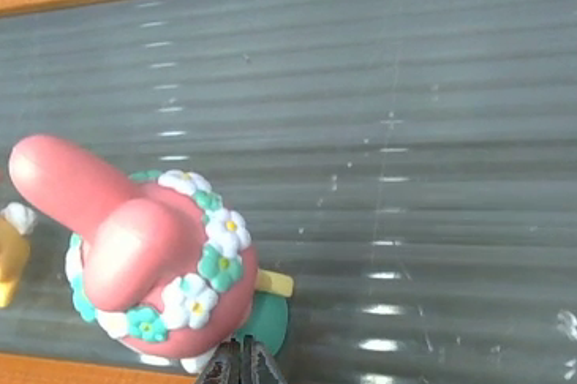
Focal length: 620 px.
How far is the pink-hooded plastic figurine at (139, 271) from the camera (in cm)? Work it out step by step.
Actual span ≈ 3.8 cm
Edge pixels: (121, 344), (166, 171)
Span in the image = √((166 − 121)² + (344 − 171)²) = 179 px
Depth = focal length × actual span ÷ span in the image = 620 × 3.8 ÷ 179 = 13.2 cm
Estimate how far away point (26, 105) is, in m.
0.264
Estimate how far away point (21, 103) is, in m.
0.265
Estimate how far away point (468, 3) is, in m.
0.205
